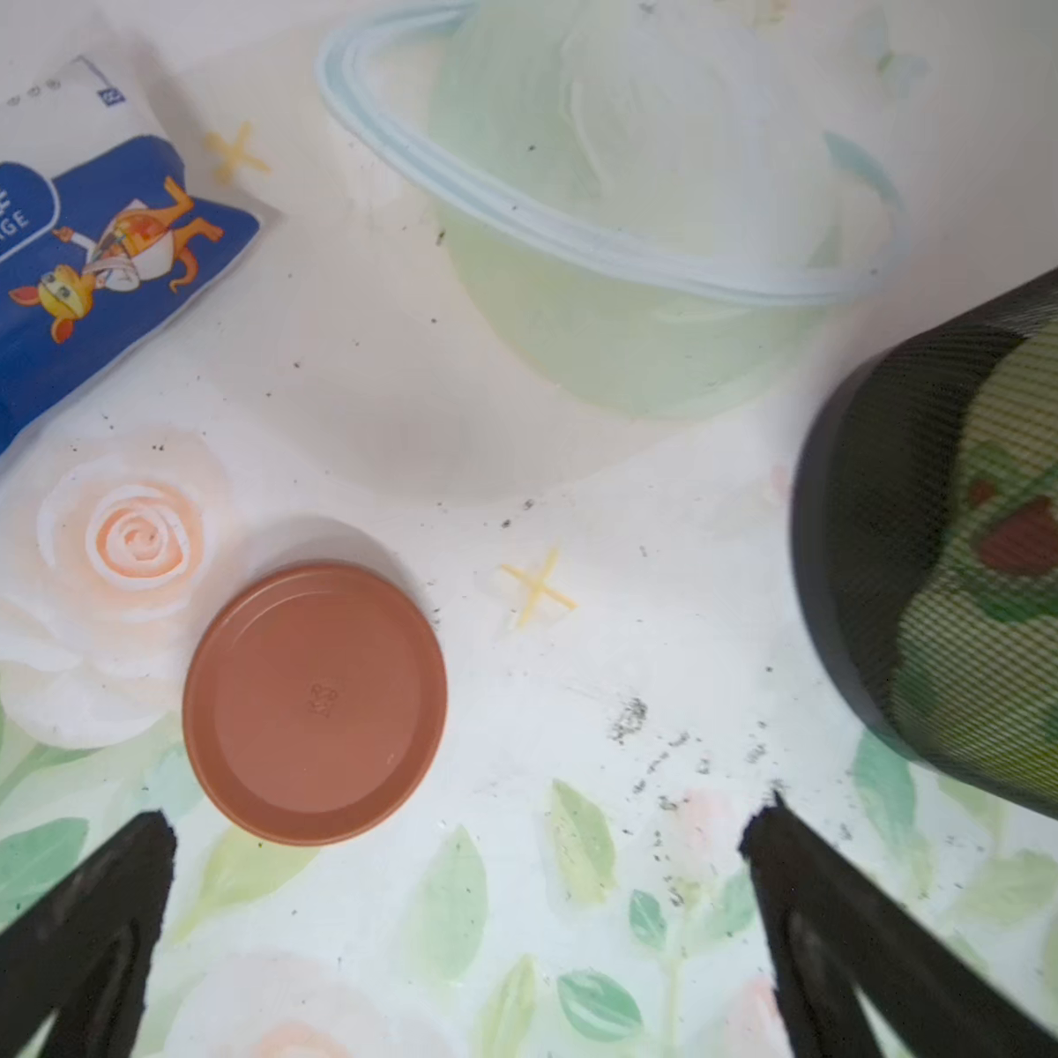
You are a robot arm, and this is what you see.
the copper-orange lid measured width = 7.8 cm.
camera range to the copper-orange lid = 18.3 cm.
